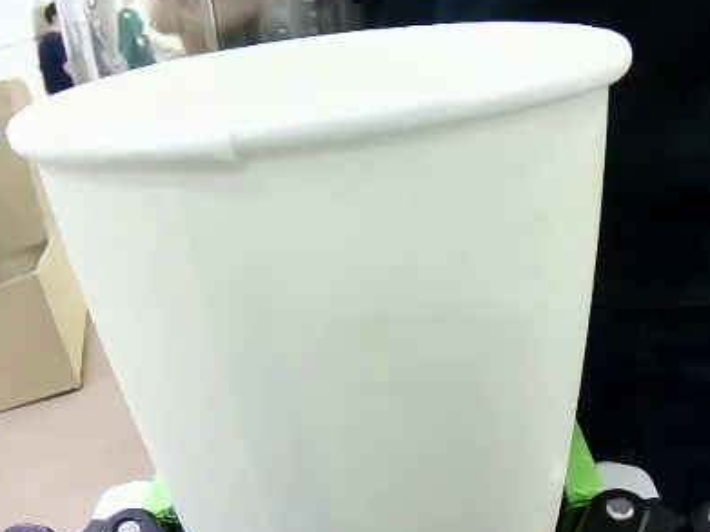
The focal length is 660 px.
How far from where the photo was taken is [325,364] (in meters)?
0.069

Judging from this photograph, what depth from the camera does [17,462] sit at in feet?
1.226

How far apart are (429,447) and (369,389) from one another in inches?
0.48

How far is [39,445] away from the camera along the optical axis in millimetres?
389

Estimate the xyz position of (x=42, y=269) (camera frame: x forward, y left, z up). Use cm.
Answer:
(43.5, 22.2, -0.3)

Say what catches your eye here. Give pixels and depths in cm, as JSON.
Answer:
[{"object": "white paper cup", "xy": [340, 329], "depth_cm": 6.7}]

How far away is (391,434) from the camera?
74 millimetres

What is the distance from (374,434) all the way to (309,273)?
0.073 feet

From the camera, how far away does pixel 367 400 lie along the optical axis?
7.1cm

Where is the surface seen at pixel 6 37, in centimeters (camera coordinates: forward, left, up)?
(528.7, 323.4, 210.1)

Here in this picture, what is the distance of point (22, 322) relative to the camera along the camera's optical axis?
0.420 meters

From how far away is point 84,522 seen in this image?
12.36 inches

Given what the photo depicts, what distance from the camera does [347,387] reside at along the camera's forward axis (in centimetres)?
7.0
